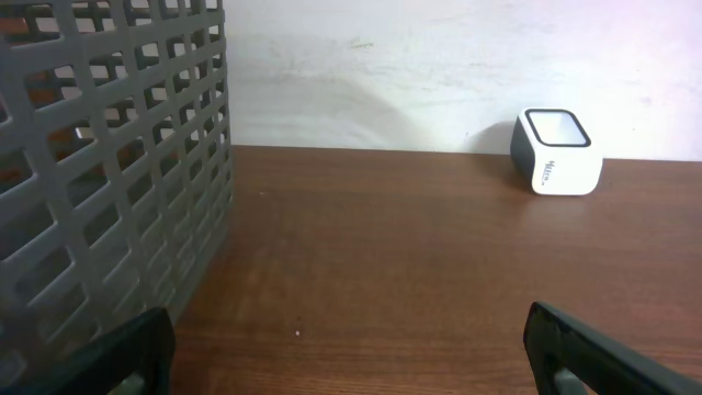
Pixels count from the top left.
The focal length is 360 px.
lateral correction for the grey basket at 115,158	left
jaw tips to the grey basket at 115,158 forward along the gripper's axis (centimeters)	10.3
